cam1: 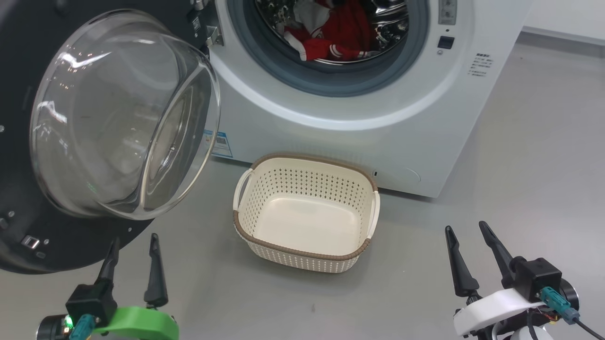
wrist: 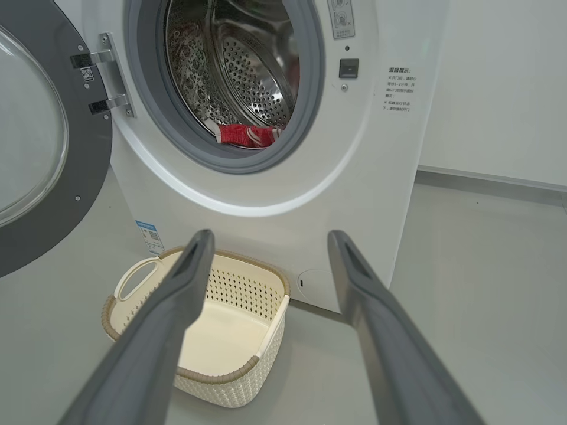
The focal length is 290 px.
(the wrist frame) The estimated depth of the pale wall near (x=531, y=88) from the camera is 29.6 inches.
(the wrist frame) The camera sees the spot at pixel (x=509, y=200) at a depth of 36.5 inches.
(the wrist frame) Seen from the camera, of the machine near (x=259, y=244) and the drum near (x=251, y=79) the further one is the drum.
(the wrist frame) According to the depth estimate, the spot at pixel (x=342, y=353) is 20.5 inches from the camera.
